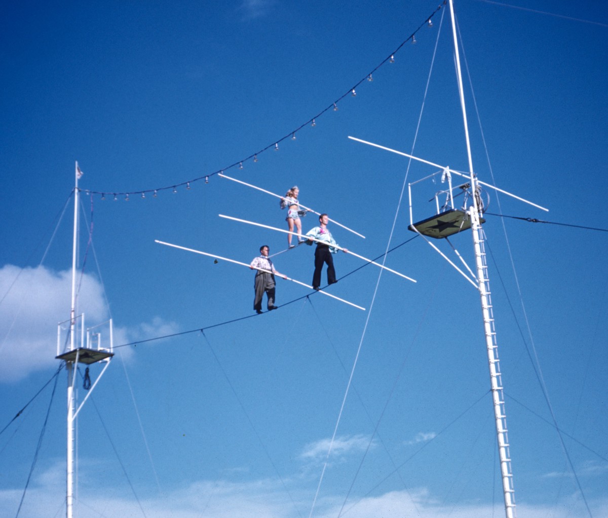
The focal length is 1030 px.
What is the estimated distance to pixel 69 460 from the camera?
31.4m

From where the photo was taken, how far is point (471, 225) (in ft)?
72.8

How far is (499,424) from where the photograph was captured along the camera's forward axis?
20.1m

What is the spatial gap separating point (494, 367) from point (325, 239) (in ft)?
19.0

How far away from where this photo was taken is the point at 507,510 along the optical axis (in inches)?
771

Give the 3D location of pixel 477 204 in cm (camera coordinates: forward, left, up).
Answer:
(2222, -373, 118)

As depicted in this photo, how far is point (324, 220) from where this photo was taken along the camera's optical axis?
24859 mm

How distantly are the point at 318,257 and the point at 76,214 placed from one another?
11.7 m

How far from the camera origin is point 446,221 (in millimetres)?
22203

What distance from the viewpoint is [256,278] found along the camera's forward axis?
82.7 feet

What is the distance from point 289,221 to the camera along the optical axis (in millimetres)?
25344

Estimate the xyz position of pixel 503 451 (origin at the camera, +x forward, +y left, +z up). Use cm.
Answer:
(1994, -386, -372)

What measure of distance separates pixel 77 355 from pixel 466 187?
14624 mm

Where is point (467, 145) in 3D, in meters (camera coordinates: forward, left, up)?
(22.59, -3.59, 2.48)

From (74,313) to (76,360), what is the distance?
1.63m

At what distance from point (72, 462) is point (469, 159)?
1623 cm

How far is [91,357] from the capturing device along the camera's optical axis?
31859 millimetres
